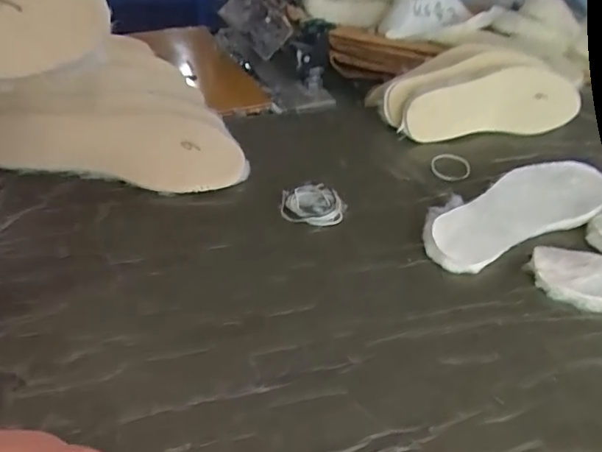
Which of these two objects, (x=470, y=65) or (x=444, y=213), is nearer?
(x=444, y=213)

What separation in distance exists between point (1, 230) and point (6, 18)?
0.218 metres

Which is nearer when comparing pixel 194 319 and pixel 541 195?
pixel 194 319

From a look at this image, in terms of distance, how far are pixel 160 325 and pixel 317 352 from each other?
129 mm

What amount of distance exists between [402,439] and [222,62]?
0.704 metres

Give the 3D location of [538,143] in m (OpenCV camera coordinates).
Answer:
(0.321, -0.112, 0.661)

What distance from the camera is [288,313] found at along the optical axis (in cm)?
41.9

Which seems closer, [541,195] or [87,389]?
[87,389]

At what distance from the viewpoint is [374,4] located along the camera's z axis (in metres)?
0.886

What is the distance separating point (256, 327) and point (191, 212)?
0.157 m

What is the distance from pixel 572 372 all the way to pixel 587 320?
0.064m

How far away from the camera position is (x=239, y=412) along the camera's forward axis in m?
0.345

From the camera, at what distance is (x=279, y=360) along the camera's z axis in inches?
15.05

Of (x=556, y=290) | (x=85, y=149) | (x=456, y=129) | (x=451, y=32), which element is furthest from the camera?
(x=451, y=32)

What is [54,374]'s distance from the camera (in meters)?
0.360

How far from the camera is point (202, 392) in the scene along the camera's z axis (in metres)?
0.355

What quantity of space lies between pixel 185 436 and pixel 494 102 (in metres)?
0.559

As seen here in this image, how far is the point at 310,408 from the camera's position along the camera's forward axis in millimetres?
354

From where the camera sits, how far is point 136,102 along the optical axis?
0.559m

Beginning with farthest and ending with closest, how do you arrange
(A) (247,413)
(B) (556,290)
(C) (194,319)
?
(B) (556,290) → (C) (194,319) → (A) (247,413)

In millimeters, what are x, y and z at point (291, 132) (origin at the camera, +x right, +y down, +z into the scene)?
(-13, -119, 625)

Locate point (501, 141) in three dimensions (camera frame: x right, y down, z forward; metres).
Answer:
(0.268, -0.113, 0.652)

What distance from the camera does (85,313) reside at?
1.311 feet
